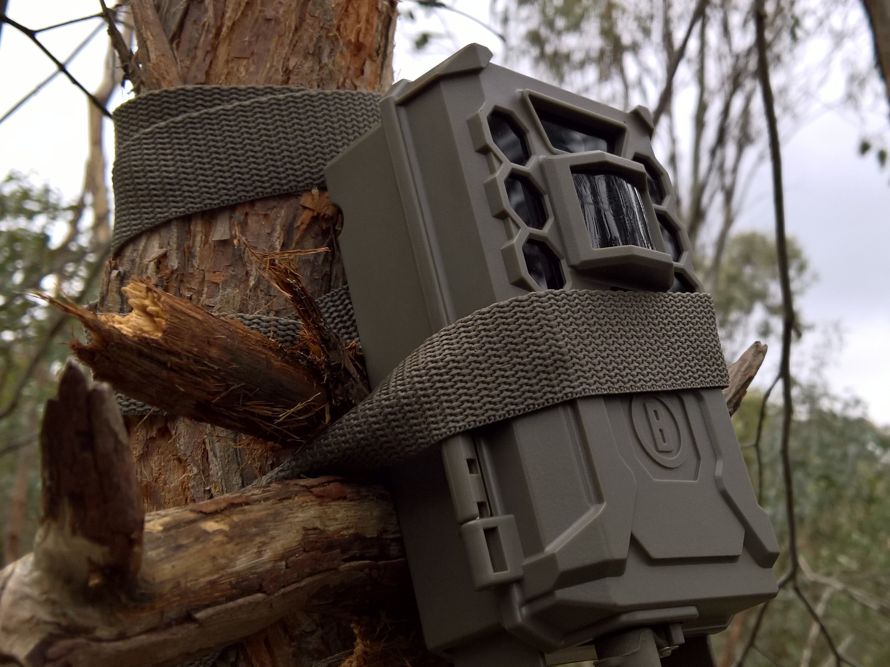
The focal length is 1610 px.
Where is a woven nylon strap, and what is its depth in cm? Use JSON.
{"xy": [524, 369], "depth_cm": 33.1}
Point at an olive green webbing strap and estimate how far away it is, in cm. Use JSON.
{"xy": [227, 148], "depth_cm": 38.2}
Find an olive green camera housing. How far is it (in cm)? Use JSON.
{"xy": [574, 469], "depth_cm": 32.5}
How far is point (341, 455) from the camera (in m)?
0.345
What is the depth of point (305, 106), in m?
0.385
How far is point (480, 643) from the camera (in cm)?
33.7
